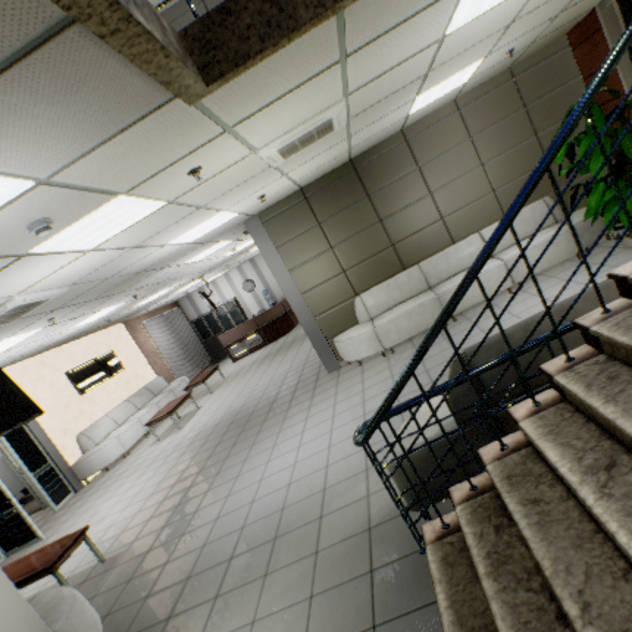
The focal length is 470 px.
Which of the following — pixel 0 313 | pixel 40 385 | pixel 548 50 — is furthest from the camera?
pixel 40 385

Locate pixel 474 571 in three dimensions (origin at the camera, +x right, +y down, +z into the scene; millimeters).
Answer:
(903, 1460, 2527)

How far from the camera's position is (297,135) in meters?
4.82

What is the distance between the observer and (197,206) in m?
5.81

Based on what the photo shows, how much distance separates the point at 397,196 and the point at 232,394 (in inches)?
269

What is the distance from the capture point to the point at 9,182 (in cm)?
276

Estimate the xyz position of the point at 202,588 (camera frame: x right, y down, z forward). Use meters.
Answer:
(-1.05, 2.53, 4.21)

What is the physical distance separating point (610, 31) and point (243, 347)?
14360 mm

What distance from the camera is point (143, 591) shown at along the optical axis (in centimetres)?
475

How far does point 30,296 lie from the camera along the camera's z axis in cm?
547

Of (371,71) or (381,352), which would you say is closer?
(371,71)

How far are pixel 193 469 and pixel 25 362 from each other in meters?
6.47

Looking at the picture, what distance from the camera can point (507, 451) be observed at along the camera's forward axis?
282 cm

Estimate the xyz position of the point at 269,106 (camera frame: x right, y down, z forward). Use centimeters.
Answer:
(-34, -159, 378)

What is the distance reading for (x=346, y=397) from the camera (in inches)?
287

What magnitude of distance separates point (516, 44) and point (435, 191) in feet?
8.19

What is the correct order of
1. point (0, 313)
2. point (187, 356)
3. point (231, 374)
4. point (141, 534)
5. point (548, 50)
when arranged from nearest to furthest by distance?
1. point (0, 313)
2. point (141, 534)
3. point (548, 50)
4. point (231, 374)
5. point (187, 356)

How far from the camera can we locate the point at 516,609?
77.7 inches

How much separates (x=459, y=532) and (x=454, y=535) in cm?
3

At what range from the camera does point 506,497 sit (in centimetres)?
243

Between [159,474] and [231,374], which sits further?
[231,374]

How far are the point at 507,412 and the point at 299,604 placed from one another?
6.77 feet
